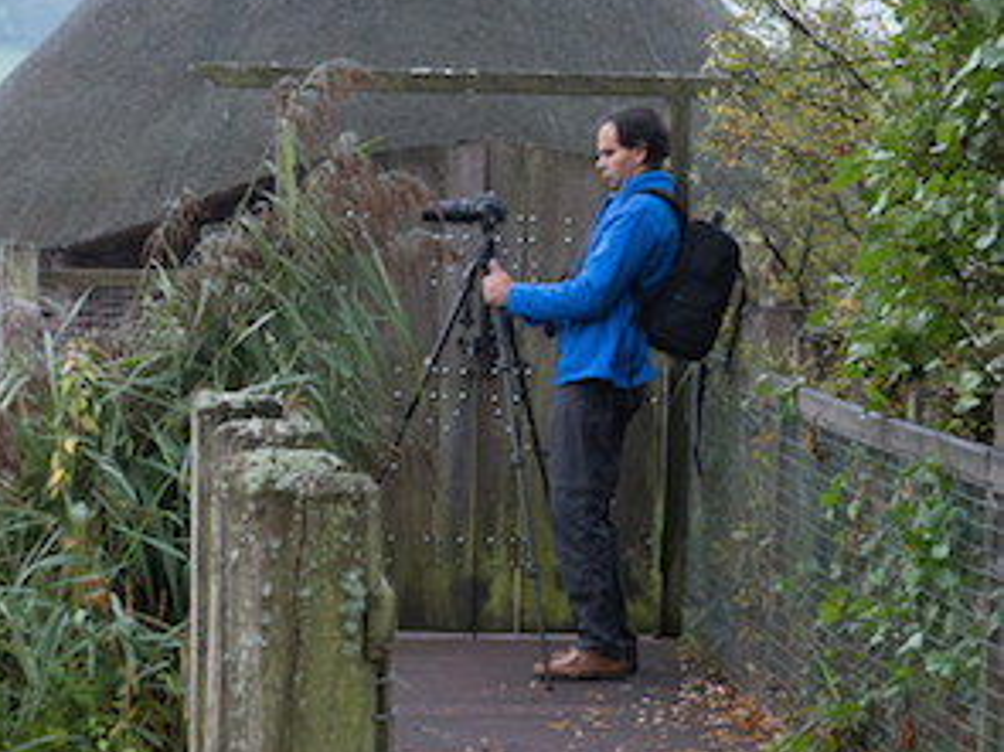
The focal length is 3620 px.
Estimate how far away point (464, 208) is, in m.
12.148
